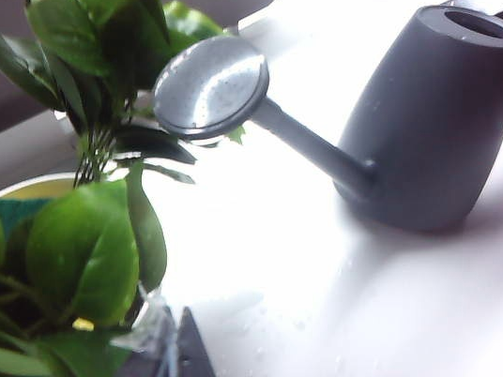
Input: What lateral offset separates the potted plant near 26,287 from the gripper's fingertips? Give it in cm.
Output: Something like 6.8 cm to the left.
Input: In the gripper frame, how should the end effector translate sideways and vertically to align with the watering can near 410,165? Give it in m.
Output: Move 0.166 m to the right and 0.098 m down.
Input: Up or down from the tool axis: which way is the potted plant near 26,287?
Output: In gripper coordinates, the vertical direction toward the potted plant near 26,287 is down.
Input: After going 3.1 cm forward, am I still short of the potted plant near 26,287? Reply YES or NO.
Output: YES
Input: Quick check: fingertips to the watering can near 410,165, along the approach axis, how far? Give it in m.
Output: 0.237 m forward.
